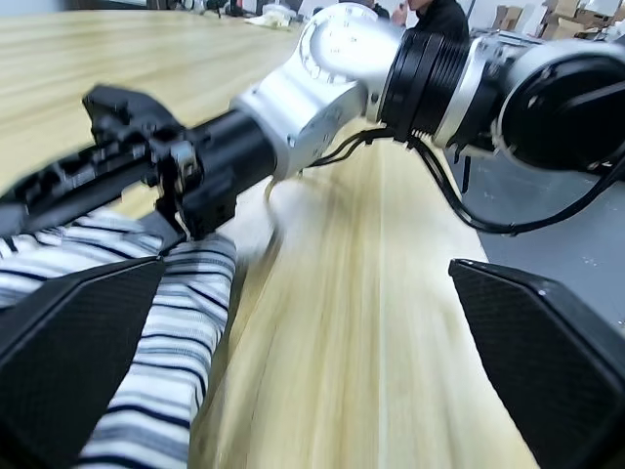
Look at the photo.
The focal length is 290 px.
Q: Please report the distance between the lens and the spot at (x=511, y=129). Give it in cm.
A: 18.4
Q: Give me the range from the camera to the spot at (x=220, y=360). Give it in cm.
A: 15.7
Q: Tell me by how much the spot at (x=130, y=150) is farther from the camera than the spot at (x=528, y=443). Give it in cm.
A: 9.0
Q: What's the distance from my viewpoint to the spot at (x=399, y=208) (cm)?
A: 30.5
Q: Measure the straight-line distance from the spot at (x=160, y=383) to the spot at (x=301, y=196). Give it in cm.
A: 20.4
